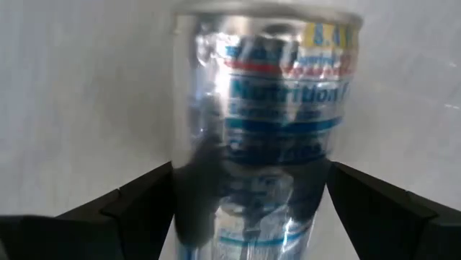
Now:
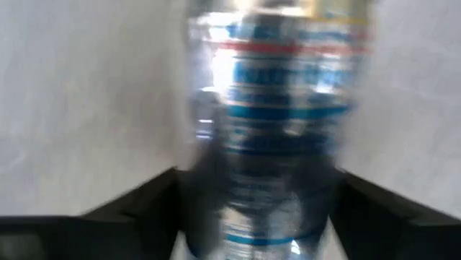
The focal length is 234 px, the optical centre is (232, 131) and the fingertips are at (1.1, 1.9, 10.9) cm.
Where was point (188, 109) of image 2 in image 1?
[188, 117]
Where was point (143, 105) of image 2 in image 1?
[139, 110]
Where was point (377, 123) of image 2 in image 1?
[359, 126]
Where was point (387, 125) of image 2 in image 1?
[369, 127]
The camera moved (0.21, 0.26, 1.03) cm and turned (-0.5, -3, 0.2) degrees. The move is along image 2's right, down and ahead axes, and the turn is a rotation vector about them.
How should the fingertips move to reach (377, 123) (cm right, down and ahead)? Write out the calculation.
Match in image 1: (359, 126)
Lens distortion: small
With the camera's turn undone = (359, 126) rotated by (0.5, 3, -0.2) degrees = (375, 123)
Shift in x = 375 − 377 = -2 px, too small to triangulate
Estimated depth ≈ 10.2 cm
Right of the camera = (x − centre x) × depth / focal length = (377 − 232) × 10.2 / 234 = 6.3 cm
Down from the camera = (y − centre y) × depth / focal length = (123 − 131) × 10.2 / 234 = -0.3 cm
From the fingertips = (right, down, depth) − fingertips = (6.3, -0.3, 10.2) − (1.1, 1.9, 10.9) = (5.2, -2.2, -0.7) cm
If I closed now, would that point be between the fingertips? no
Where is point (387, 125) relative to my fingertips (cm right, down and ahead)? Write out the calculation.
Match in image 1: (369, 127)
Lens distortion: small
With the camera's turn undone = (369, 127) rotated by (0.5, 3, -0.2) degrees = (386, 124)
Shift in x = 386 − 387 = -1 px, too small to triangulate
Estimated depth ≈ 10.3 cm
Right of the camera = (x − centre x) × depth / focal length = (387 − 232) × 10.3 / 234 = 6.8 cm
Down from the camera = (y − centre y) × depth / focal length = (125 − 131) × 10.3 / 234 = -0.3 cm
From the fingertips = (right, down, depth) − fingertips = (6.8, -0.3, 10.3) − (1.1, 1.9, 10.9) = (5.7, -2.2, -0.6) cm
If I closed now, would that point be between the fingertips? no
